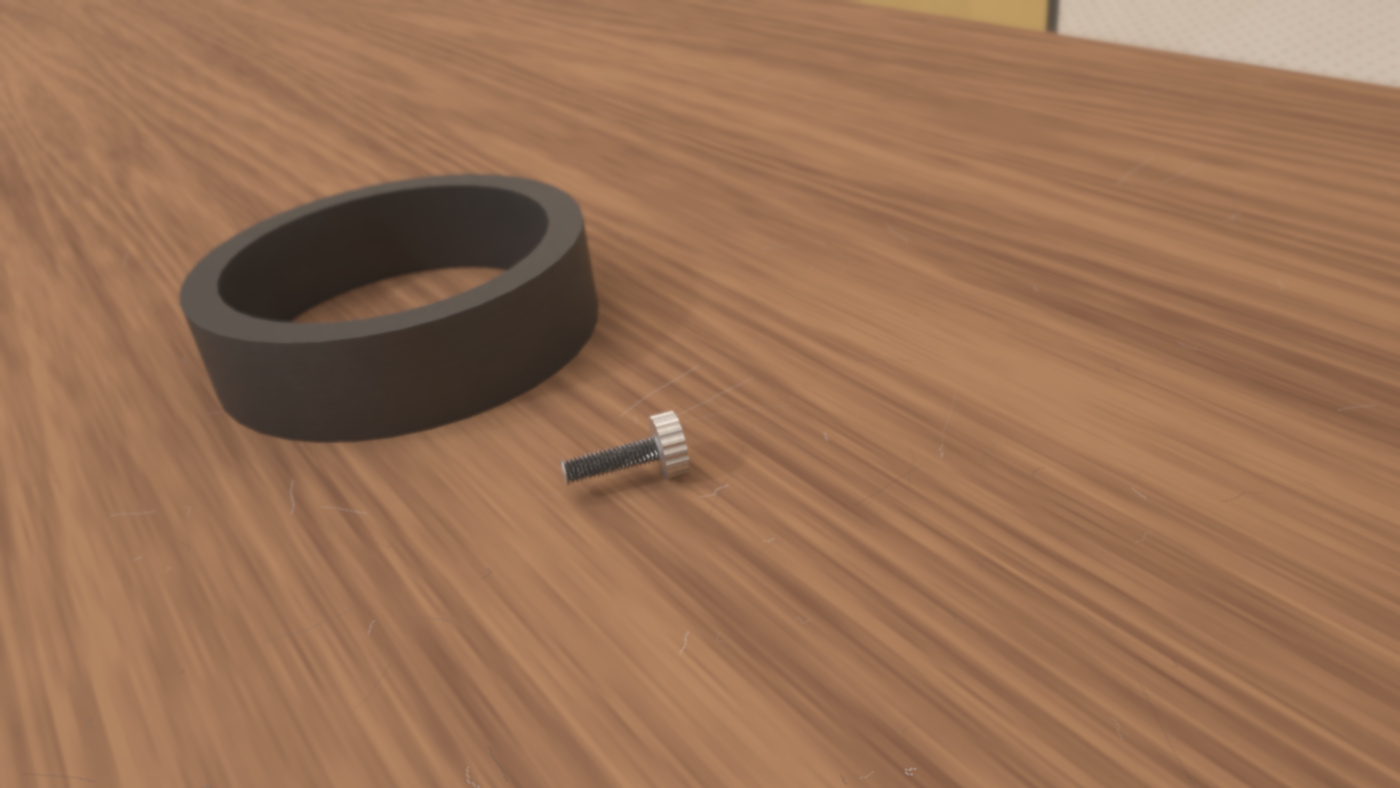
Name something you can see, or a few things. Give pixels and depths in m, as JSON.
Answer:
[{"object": "bolt", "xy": [636, 453], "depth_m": 0.196}]

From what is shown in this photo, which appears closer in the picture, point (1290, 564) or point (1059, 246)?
point (1290, 564)

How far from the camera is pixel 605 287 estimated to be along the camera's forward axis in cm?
27.4

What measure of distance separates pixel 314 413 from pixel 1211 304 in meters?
0.193

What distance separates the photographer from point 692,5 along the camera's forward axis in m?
0.547

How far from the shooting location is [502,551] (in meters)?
0.187

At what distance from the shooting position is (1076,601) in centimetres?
16.2

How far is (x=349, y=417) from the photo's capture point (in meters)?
0.220

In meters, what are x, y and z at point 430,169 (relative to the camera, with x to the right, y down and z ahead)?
(-0.093, -0.077, 0.369)

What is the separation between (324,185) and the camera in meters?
0.366

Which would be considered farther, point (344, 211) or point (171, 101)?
point (171, 101)

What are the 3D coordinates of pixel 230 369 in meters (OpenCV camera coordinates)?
(-0.098, -0.005, 0.223)

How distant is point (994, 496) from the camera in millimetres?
186

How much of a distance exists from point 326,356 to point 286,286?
0.071m

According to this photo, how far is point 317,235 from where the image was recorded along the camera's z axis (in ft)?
0.908

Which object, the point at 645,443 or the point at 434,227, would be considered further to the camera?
the point at 434,227

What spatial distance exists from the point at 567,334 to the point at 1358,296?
171 millimetres
